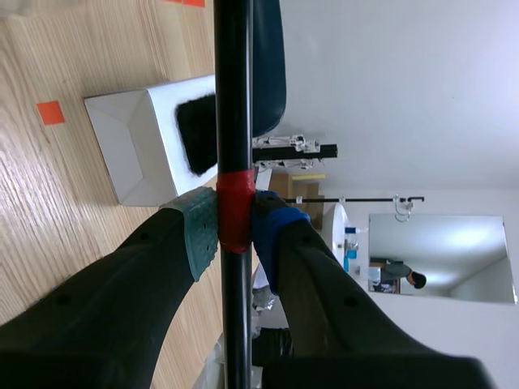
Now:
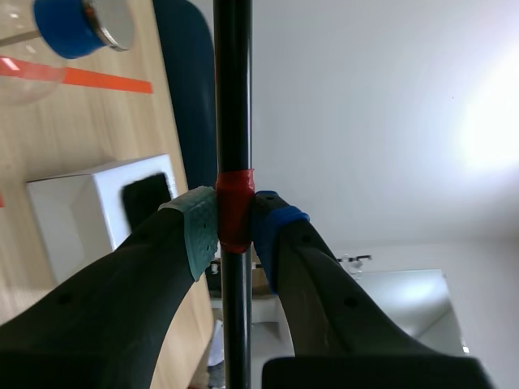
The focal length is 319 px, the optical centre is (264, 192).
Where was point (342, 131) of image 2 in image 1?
[408, 58]
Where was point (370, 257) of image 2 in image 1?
[423, 198]
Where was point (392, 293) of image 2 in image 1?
[442, 237]
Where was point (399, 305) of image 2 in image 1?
[447, 249]
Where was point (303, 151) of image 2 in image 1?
[361, 82]
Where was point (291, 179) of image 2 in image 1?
[345, 112]
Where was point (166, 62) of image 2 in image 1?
out of view
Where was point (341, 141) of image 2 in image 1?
[406, 70]
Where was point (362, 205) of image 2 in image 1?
[421, 143]
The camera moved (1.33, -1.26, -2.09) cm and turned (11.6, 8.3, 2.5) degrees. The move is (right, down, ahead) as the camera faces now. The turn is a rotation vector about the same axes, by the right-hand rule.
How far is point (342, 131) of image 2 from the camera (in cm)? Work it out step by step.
Match in image 1: (408, 58)
Lens distortion: small
Without the rotation = (408, 58) rotated by (-11.6, -8.3, -2.5) degrees = (345, 129)
Parallax in x = 345 - 342 = 3 px, too small to triangulate
Estimated depth: about 155.9 cm
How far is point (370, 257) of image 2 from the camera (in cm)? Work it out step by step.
Match in image 1: (423, 198)
Lens distortion: small
Without the rotation = (423, 198) rotated by (-11.6, -8.3, -2.5) degrees = (373, 256)
Parallax in x = 373 - 370 = 3 px, too small to triangulate
Estimated depth: about 224.2 cm
